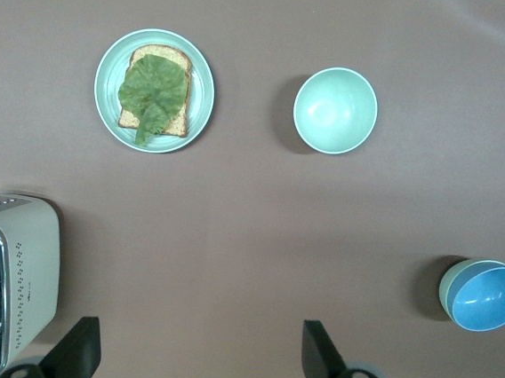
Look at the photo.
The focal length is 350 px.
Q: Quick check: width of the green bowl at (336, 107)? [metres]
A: ~0.13 m
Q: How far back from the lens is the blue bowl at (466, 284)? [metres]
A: ~0.58 m
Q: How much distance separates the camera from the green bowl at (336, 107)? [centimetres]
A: ~59 cm
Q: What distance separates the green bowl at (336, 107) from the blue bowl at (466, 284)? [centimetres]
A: ~37 cm
